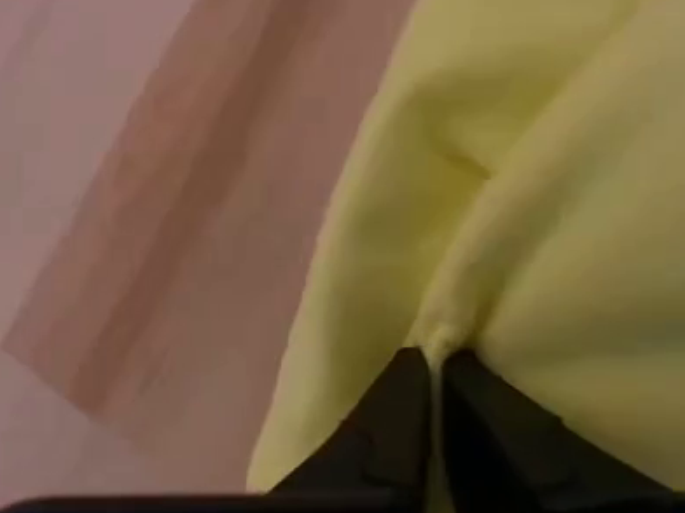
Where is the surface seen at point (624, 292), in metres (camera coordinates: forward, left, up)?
(0.090, -0.047, -0.006)

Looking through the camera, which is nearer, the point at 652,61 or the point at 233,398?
the point at 652,61

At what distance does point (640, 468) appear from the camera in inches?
3.70

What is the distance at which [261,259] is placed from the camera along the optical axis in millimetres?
123

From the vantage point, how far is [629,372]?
0.093 m

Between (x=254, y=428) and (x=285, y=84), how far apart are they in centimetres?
7.5

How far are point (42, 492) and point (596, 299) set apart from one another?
141mm

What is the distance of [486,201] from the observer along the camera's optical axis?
9.9 centimetres

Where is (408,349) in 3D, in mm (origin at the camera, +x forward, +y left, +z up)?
(101, -12, -17)

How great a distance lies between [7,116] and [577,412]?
13.4 centimetres

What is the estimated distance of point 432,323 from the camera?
10.3 centimetres

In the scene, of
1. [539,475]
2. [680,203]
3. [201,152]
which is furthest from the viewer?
[201,152]

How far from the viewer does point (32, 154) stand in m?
0.132

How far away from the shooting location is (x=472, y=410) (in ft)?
0.250

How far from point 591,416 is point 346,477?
0.057m

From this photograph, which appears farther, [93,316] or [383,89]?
[93,316]

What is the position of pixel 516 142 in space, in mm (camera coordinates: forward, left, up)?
(99, -31, 20)

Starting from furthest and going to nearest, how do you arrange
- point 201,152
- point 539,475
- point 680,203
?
point 201,152
point 680,203
point 539,475

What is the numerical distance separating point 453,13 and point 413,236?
40 millimetres

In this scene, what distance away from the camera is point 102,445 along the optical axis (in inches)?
5.51

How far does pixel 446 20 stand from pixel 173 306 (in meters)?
0.083

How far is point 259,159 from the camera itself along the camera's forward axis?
0.392 ft

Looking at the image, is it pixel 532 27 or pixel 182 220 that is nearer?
pixel 532 27
